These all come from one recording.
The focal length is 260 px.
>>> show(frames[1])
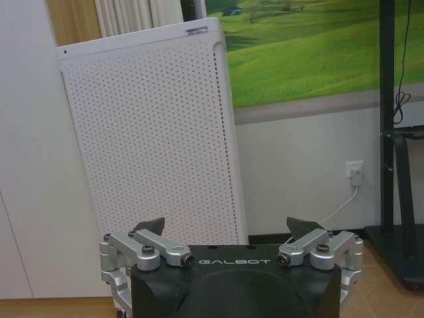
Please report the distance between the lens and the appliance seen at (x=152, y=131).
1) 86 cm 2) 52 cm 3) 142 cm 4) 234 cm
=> 1) 86 cm
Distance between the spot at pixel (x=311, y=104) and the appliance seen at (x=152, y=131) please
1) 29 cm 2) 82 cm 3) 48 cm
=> 2) 82 cm
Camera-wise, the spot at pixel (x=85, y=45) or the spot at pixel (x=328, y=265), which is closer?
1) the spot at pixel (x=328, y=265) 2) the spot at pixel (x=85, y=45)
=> 1) the spot at pixel (x=328, y=265)
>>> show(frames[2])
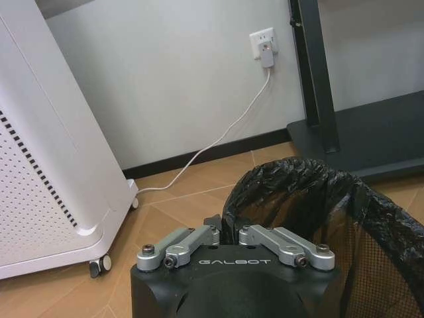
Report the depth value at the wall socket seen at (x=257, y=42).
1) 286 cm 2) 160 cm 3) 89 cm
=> 3) 89 cm
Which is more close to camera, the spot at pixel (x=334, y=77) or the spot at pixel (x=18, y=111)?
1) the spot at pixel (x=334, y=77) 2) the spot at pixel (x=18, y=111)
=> 2) the spot at pixel (x=18, y=111)
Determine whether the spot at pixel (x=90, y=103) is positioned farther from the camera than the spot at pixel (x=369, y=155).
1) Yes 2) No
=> 1) Yes
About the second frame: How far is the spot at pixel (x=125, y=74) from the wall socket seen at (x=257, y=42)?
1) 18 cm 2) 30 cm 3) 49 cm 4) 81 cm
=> 3) 49 cm
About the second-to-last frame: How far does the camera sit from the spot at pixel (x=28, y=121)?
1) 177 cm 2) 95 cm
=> 2) 95 cm
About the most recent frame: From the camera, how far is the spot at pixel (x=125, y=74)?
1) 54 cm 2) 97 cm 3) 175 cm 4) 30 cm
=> 2) 97 cm
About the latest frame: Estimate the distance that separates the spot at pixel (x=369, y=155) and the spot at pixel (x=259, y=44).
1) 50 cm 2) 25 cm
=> 1) 50 cm
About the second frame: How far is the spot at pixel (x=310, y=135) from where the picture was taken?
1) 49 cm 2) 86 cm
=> 2) 86 cm
